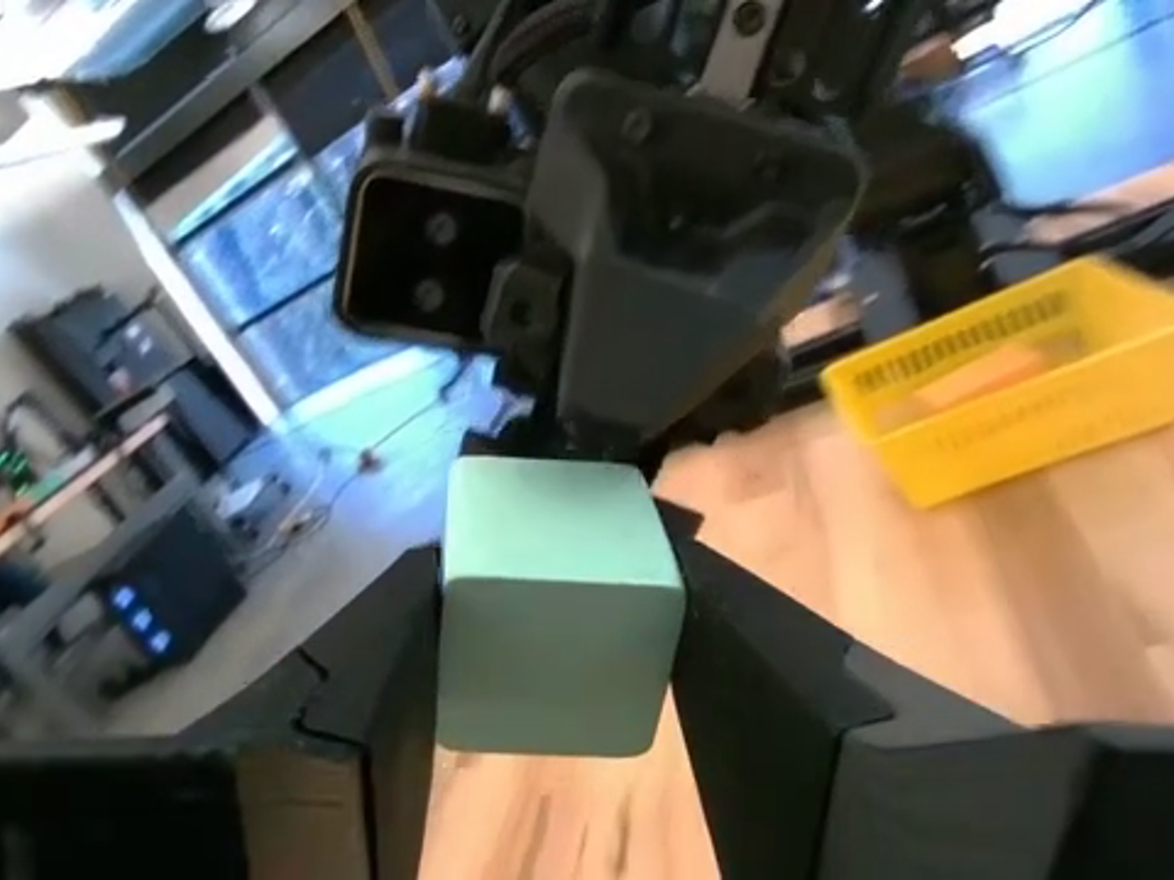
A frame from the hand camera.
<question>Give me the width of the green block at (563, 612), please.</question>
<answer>2.8 centimetres</answer>
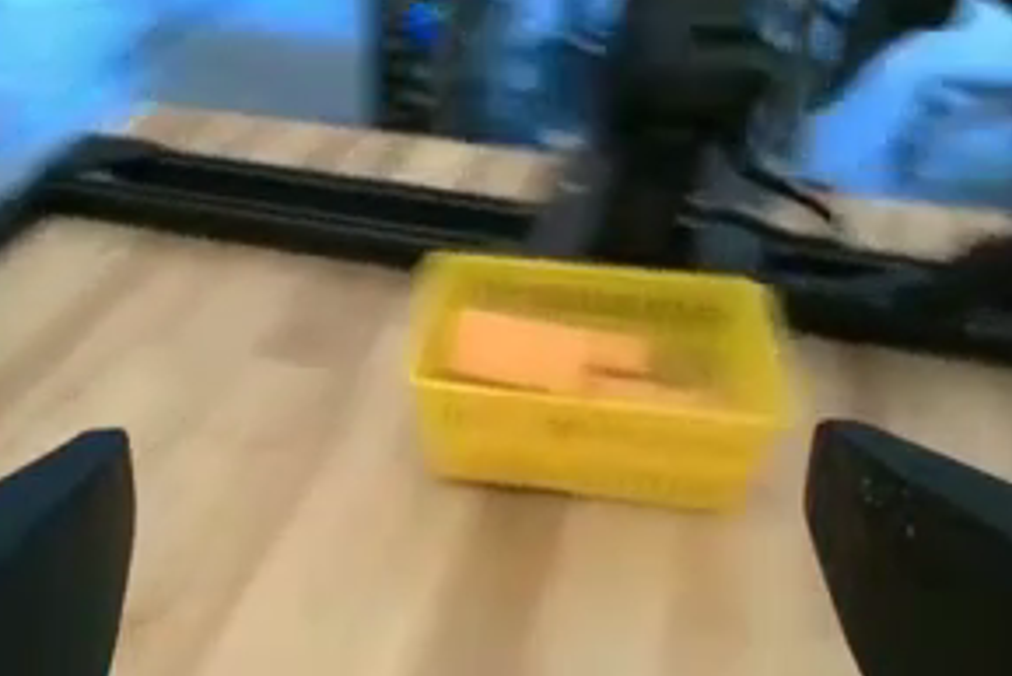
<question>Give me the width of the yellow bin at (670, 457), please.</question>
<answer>15.3 centimetres</answer>
